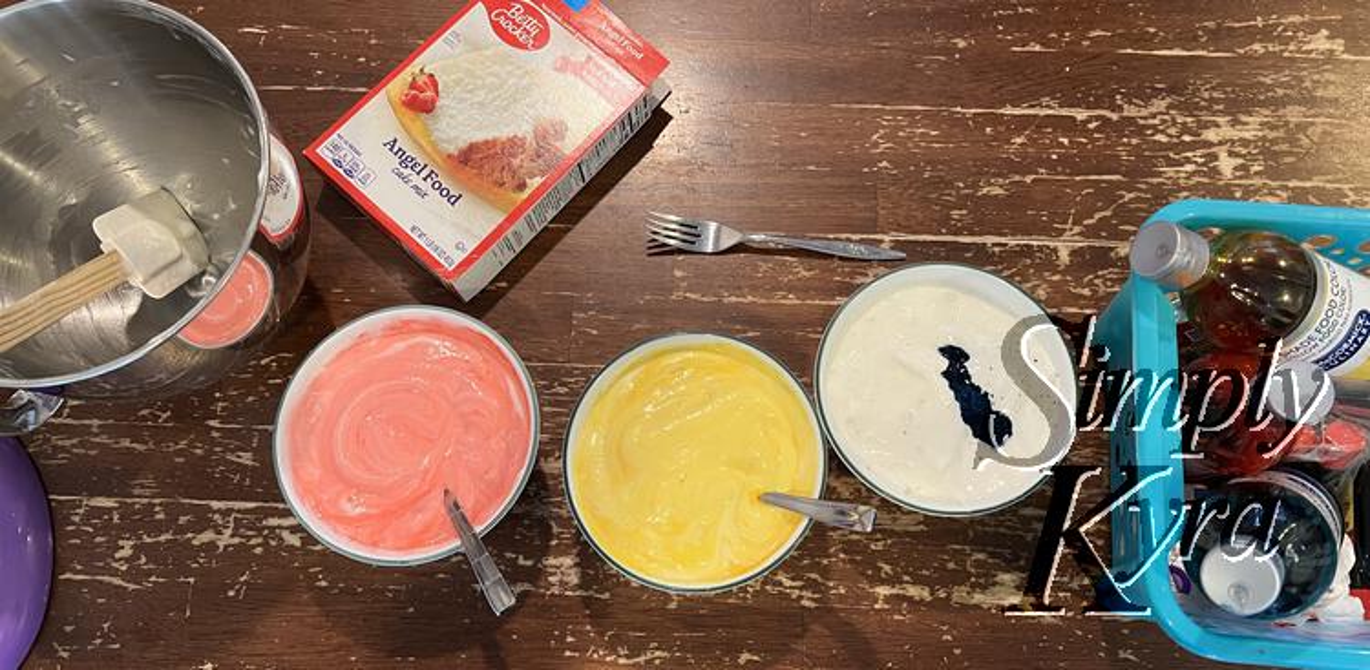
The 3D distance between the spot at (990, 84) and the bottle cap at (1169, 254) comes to 9.8in.
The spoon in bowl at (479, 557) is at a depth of 27.2in.
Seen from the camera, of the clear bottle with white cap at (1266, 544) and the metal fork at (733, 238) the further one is the metal fork.
